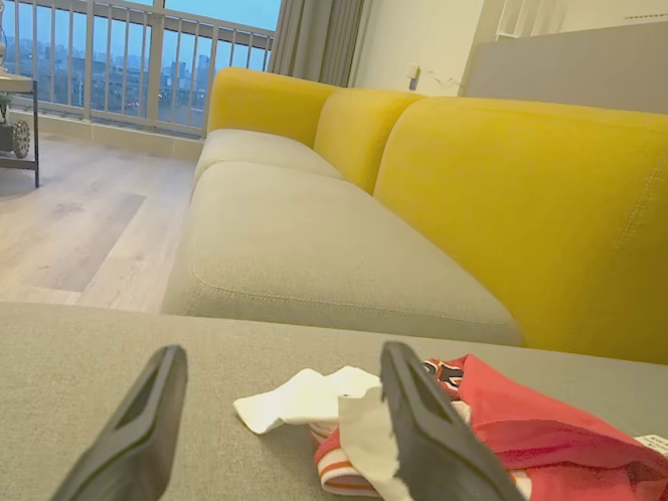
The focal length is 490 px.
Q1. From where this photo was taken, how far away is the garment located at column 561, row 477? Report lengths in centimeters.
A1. 28.6 cm.

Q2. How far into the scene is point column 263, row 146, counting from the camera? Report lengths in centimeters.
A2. 221.3 cm.

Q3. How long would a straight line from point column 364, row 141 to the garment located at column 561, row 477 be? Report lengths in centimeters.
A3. 175.8 cm.

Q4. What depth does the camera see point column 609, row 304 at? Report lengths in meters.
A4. 0.776 m.

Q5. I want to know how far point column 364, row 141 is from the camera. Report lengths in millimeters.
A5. 1959 mm.

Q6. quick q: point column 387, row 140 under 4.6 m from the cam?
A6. Yes.

